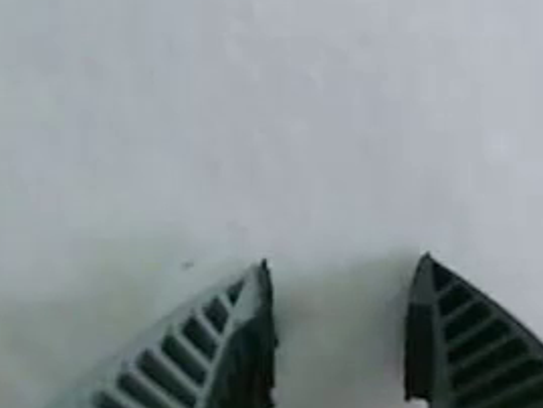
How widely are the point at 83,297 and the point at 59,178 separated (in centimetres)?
1.8

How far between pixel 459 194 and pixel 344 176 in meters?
0.018

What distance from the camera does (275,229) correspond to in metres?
0.141

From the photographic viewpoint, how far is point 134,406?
0.326 ft

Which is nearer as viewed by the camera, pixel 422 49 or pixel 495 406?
pixel 495 406

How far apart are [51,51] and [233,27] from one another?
0.027 m

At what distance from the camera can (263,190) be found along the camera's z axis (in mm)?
140

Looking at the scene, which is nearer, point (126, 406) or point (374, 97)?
point (126, 406)

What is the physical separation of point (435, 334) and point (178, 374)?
0.034 m

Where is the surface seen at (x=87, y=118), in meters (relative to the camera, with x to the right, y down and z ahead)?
(-0.028, -0.013, 0.139)

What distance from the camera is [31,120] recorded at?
139mm

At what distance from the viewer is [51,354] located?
0.142 metres

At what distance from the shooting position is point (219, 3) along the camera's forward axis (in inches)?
5.40

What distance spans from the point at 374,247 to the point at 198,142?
32 millimetres

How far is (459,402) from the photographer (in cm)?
10.2

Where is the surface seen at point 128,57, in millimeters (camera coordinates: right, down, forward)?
(-22, -22, 138)

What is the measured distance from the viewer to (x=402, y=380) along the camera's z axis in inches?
5.69

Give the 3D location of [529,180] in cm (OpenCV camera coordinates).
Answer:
(4.1, -0.4, 14.1)

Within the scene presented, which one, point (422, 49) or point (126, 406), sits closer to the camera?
point (126, 406)

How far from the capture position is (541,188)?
14.1 centimetres
